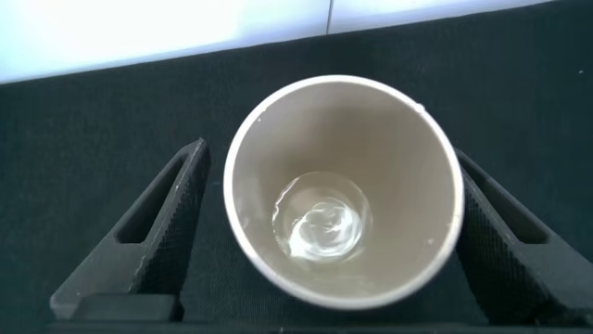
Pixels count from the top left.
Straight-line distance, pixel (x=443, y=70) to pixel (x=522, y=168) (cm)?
They're about 8.9 cm apart.
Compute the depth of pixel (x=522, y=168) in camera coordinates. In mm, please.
I'd say 199 mm.
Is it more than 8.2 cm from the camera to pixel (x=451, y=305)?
yes
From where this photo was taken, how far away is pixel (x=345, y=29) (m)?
It's about 0.265 m away.
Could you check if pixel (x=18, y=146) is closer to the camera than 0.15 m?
no
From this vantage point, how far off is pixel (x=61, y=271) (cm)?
Maybe 18.7 cm.
